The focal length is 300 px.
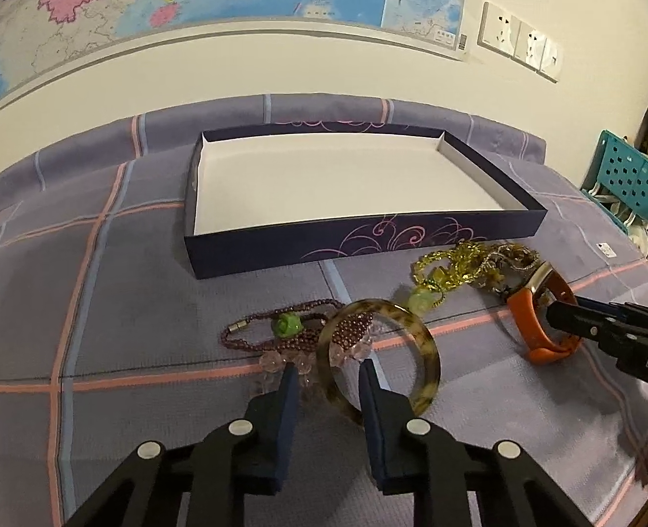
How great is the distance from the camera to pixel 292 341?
5.65 inches

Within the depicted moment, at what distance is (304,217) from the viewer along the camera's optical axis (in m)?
0.224

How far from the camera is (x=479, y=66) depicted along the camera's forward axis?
388 millimetres

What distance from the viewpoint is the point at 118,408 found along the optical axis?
10.7 cm

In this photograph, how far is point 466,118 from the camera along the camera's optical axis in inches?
17.13

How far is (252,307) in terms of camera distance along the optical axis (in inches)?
6.35

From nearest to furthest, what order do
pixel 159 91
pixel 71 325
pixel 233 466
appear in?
pixel 233 466
pixel 71 325
pixel 159 91

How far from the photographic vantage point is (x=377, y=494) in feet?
0.314

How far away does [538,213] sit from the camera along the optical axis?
22.3 centimetres

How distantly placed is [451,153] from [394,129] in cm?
8.0

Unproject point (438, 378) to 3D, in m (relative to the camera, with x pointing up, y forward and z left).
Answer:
(-0.056, 0.135, -0.057)

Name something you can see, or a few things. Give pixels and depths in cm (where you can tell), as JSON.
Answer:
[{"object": "dark blue box", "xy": [364, 247], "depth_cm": 19.4}, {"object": "tortoiseshell bangle", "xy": [416, 350]}, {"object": "teal chair", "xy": [628, 178]}, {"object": "green bead", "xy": [288, 324], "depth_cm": 14.8}]

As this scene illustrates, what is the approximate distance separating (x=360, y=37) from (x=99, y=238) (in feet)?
1.292

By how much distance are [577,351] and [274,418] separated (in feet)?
0.700

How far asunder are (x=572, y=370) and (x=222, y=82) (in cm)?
46.6

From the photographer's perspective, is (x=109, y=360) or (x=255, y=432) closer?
(x=255, y=432)

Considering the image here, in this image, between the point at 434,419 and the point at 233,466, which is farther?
the point at 434,419

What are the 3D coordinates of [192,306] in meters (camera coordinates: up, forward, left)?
(-0.023, 0.157, 0.074)
